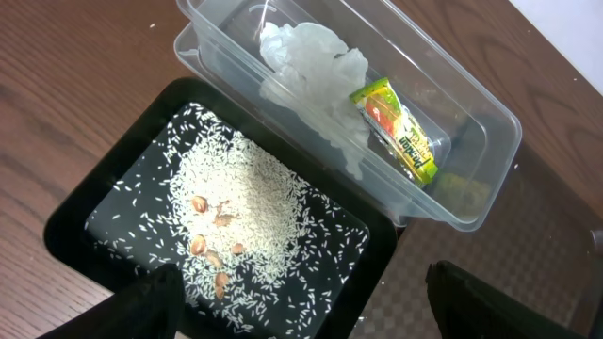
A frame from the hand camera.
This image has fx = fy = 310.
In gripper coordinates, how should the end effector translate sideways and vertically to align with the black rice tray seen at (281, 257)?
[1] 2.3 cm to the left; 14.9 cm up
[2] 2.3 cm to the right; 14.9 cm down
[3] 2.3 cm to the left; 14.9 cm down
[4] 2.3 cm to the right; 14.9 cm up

[3]

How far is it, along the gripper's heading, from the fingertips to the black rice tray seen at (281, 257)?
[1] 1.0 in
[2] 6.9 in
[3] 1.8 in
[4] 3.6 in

[2]

